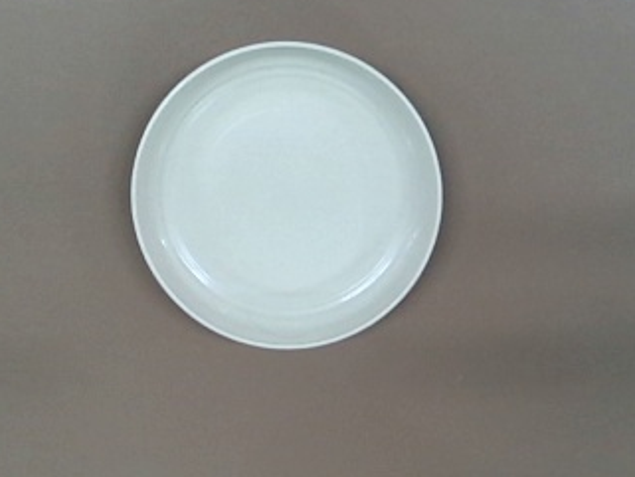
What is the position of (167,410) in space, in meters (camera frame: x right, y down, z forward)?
(-0.110, 0.126, 0.552)

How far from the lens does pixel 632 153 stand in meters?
0.513

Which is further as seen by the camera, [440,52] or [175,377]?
[175,377]

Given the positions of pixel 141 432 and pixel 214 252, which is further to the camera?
pixel 141 432

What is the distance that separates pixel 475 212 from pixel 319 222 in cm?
10.5

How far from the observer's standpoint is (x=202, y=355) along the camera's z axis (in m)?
0.542

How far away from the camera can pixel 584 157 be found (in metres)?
0.513

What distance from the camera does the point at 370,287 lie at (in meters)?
0.520

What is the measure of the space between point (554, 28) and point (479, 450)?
29.9 cm

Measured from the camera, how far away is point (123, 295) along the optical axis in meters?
0.530

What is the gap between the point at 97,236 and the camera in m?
0.520

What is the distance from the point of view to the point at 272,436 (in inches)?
21.96

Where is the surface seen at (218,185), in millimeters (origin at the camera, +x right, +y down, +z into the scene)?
(-65, -34, 508)

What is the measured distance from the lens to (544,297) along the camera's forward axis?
535 millimetres

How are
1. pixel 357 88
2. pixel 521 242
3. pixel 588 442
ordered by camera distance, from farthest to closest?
1. pixel 588 442
2. pixel 521 242
3. pixel 357 88

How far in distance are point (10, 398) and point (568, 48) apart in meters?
0.454

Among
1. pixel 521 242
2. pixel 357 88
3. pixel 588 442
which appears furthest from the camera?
pixel 588 442

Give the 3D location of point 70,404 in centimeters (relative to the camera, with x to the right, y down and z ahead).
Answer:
(-18.1, 12.2, 54.9)

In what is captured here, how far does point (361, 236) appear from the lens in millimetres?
518

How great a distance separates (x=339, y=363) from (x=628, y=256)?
21.3cm

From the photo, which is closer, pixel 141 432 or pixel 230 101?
pixel 230 101

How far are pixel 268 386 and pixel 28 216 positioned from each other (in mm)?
204

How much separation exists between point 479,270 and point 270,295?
0.145 meters
